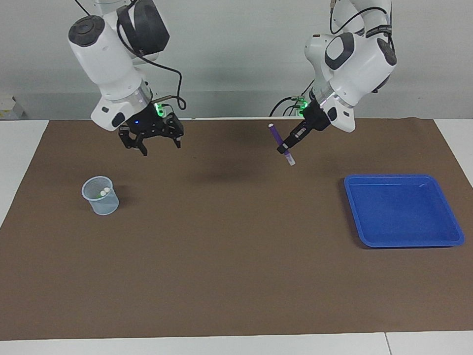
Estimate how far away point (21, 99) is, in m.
1.861
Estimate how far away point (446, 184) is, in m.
1.074
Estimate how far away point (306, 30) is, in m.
1.608
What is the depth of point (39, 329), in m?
0.788
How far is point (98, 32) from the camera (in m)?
0.514
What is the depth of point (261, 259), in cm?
90.5
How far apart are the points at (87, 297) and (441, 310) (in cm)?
97.3
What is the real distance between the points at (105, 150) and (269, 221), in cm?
66.5
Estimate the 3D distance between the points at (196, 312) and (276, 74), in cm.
144.8
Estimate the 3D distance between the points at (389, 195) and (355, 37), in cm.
57.8
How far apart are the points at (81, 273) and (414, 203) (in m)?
1.080
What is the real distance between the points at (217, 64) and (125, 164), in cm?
93.5
